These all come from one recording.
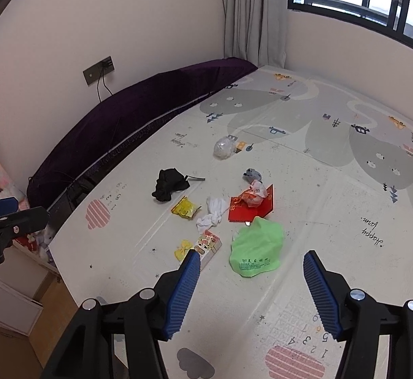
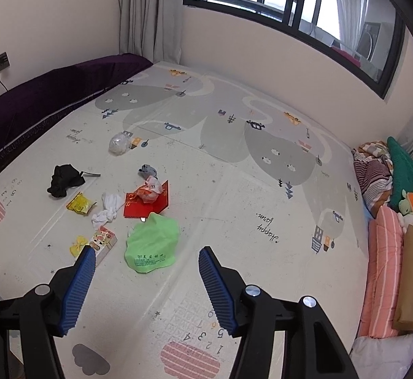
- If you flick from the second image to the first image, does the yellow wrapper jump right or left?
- Right.
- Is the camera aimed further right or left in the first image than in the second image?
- Left.
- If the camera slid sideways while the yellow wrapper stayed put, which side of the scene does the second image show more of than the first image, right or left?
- Right.
